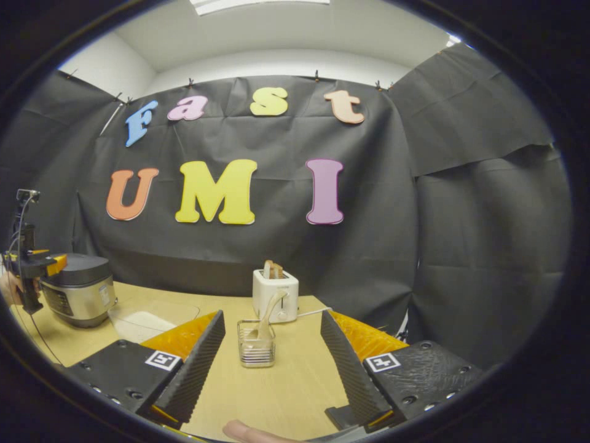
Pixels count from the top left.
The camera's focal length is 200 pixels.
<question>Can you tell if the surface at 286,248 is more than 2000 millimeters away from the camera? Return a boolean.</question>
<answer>false</answer>
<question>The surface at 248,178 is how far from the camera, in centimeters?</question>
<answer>79.1 centimeters or so.</answer>
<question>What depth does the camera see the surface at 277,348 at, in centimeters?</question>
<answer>Its depth is about 38.2 centimeters.</answer>
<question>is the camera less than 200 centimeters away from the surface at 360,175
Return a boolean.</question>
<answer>true</answer>
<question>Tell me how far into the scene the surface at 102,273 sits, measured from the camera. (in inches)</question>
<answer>Close to 12.8 inches.</answer>
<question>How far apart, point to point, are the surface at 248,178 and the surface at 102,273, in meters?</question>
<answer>0.659 meters or so.</answer>
